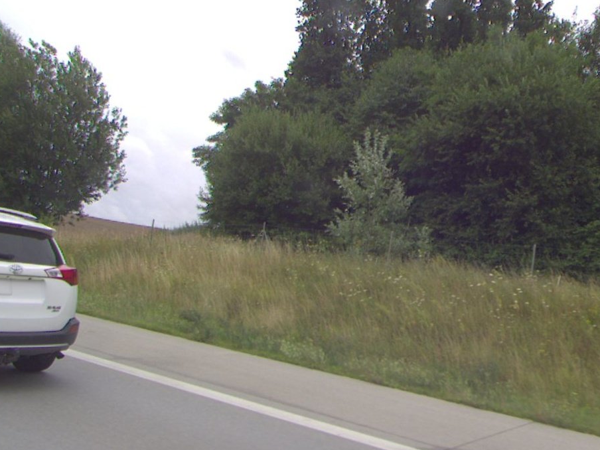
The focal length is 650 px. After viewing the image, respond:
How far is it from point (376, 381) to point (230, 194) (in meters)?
28.5

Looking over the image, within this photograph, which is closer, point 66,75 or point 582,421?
point 582,421

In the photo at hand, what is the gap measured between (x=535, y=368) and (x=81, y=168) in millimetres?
29476

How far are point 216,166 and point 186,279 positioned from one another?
2054cm

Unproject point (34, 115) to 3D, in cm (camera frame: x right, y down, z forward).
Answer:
(-1371, -543, 3750)

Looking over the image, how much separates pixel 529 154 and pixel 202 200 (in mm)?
19005

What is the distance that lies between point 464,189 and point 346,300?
20530 millimetres

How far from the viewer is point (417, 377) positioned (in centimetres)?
964

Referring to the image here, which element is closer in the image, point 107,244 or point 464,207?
point 107,244

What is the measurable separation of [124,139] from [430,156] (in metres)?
19.7

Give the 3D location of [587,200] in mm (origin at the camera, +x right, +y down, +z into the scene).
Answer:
(12669, -1120, 27547)

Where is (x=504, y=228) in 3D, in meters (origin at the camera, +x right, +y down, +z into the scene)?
(8.84, 0.13, 27.48)

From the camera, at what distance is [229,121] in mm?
44676

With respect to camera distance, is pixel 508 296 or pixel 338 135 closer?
pixel 508 296

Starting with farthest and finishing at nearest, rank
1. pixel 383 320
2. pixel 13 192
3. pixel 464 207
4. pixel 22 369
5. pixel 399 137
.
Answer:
pixel 13 192 → pixel 399 137 → pixel 464 207 → pixel 383 320 → pixel 22 369

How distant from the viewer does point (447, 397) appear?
8801 millimetres

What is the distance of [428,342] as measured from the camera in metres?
13.8

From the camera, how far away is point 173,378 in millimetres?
8120

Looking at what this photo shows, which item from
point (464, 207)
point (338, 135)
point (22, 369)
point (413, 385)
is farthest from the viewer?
point (338, 135)

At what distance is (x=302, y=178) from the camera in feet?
117

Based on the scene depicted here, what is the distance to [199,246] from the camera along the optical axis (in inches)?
922

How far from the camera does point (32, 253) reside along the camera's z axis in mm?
5524

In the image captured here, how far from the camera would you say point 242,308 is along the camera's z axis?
17427mm
